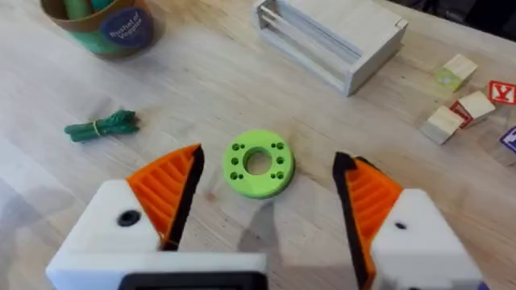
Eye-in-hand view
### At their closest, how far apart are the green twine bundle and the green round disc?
5.5 inches

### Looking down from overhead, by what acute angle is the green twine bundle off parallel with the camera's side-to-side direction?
10°

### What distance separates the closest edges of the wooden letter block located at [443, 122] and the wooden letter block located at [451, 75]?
1.8 inches

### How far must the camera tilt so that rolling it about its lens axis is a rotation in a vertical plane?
66°

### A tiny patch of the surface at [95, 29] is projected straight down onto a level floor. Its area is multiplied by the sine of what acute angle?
5°

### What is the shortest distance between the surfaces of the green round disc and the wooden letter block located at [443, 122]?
6.3 inches

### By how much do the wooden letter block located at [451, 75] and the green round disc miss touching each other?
8.6 inches

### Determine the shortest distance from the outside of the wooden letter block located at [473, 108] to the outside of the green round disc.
8.0 inches

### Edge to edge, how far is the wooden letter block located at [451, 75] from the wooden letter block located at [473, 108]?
0.8 inches

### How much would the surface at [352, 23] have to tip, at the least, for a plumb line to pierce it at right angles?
1°

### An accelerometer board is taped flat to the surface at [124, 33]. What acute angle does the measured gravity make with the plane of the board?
7°

